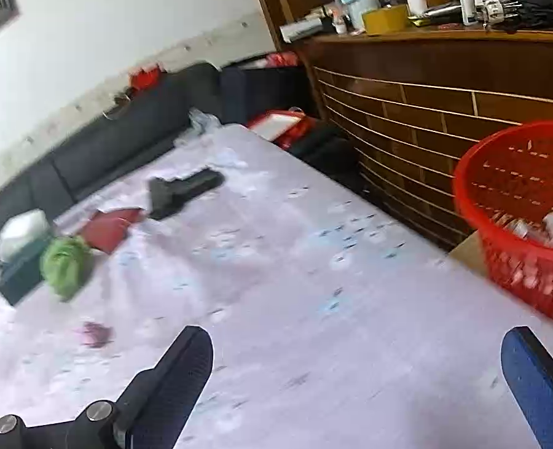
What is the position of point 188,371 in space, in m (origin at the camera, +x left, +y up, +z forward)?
(0.026, -0.041, 0.100)

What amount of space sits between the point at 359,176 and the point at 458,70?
0.603 meters

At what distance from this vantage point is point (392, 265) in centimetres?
26.5

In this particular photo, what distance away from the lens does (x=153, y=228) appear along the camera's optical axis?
0.493 m

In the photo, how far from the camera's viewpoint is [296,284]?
295 mm

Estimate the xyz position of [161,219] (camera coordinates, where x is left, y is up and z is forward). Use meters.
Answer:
(0.160, 0.007, 0.509)

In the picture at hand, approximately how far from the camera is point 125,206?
60.4cm

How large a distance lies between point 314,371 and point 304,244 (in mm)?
131

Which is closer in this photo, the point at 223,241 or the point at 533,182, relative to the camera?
the point at 533,182

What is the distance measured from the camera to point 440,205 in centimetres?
84.7

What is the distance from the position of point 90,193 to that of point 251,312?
55.70 inches

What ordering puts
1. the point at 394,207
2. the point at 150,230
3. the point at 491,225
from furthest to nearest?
the point at 394,207, the point at 150,230, the point at 491,225

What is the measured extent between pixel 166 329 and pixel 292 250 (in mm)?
133

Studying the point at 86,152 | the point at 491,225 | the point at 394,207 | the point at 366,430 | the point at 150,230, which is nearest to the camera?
the point at 366,430

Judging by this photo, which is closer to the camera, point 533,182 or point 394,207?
point 533,182

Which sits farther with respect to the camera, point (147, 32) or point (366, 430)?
point (147, 32)

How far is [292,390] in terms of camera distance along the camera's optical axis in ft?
0.711

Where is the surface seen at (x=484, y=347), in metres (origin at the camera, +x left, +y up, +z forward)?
(-0.114, -0.071, 0.180)

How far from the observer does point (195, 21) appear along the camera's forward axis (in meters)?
1.598

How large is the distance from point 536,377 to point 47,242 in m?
0.624

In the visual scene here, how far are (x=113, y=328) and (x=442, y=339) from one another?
306 millimetres

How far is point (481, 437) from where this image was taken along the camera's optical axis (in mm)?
141

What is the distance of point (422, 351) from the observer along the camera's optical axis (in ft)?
0.652
